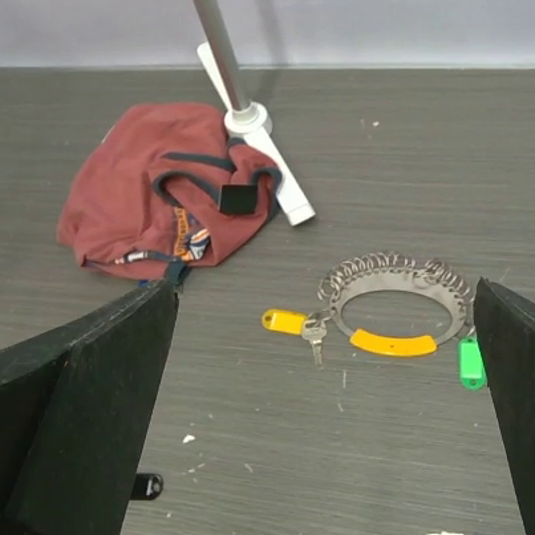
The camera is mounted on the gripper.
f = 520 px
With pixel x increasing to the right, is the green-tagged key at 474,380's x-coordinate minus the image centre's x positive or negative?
Positive.
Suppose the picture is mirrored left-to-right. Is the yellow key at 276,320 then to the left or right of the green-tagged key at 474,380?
Right.
